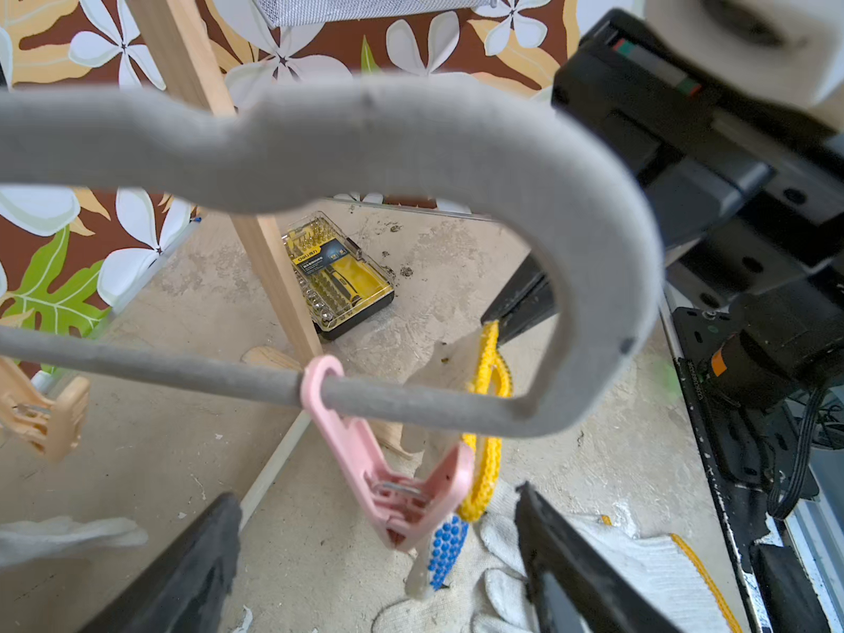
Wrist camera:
depth at the pink clip at 408,506:
4.3 inches.
